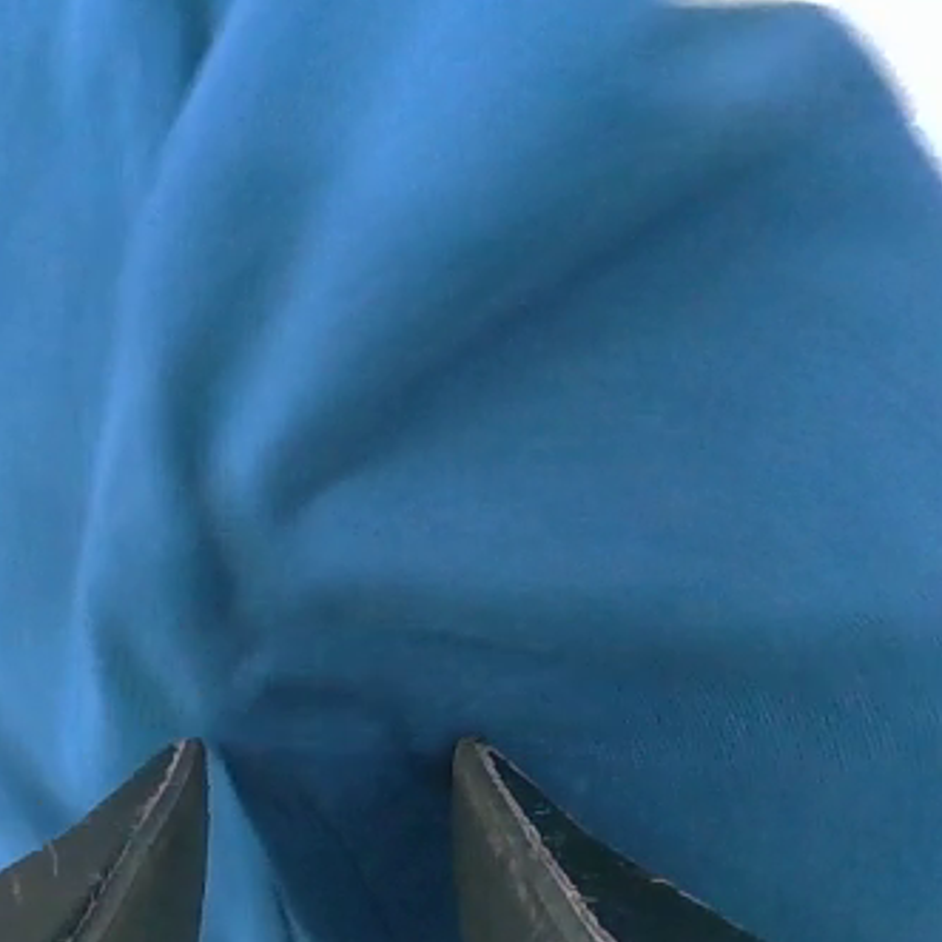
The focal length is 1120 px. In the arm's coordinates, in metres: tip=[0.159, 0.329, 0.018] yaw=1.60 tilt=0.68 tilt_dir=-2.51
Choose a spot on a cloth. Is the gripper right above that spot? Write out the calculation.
Cloth: at (544, 368)
Spot straight below the gripper: (349, 755)
Offset right in the picture ≈ 0.025 m
Offset up in the picture ≈ 0.053 m
Picture right, in the arm's axes = (cos(yaw), sin(yaw)) = (cos(1.60), sin(1.60)) = (-0.029, 1.000)
Picture up, in the arm's axes = (-sin(yaw), cos(yaw)) = (-1.000, -0.029)
Move = offset right × picture right + offset up × picture up = 0.025 × (-0.029, 1.000) + 0.053 × (-1.000, -0.029) = (-0.054, 0.023) m
New position = tip + move = (0.159, 0.329) + (-0.054, 0.023) = (0.105, 0.352) m
Length of the move = √((-0.054)² + 0.023²) = 0.059 m
Lined up (within 0.02 m)? 0.059 ≥ 0.02, so no
